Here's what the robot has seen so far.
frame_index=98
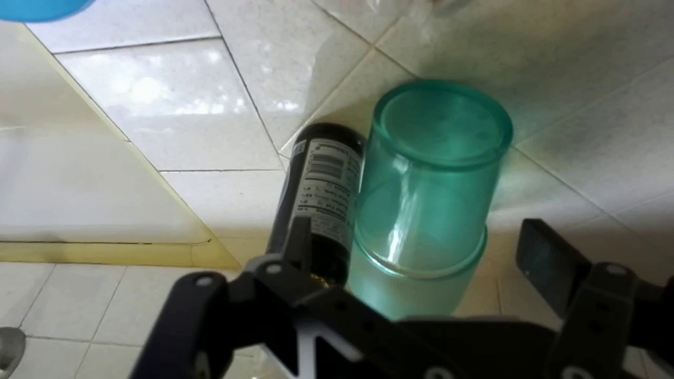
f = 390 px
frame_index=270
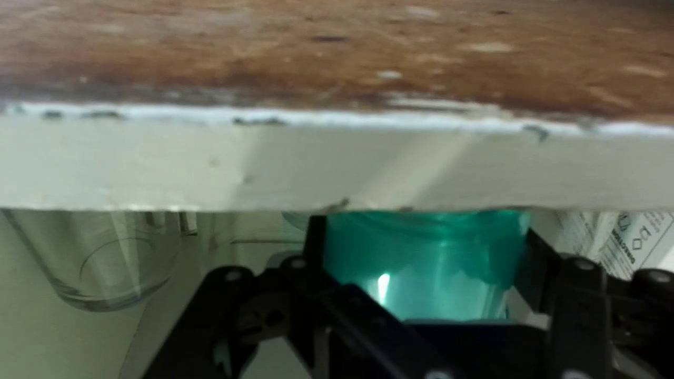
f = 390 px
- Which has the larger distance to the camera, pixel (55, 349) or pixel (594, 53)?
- Pixel (55, 349)
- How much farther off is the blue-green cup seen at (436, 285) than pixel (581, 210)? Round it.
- 4 centimetres
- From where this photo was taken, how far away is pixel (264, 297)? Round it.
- 11 centimetres
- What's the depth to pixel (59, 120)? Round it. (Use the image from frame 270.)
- 6 centimetres
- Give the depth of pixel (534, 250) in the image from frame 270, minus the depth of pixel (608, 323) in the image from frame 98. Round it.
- 5 centimetres
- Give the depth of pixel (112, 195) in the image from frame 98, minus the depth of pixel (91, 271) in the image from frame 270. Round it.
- 17 centimetres
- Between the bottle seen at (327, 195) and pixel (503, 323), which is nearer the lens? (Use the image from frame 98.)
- Pixel (503, 323)
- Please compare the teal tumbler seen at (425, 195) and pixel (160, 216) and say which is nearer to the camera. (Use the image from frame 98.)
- The teal tumbler seen at (425, 195)
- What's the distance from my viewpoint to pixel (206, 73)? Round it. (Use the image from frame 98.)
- 22 centimetres
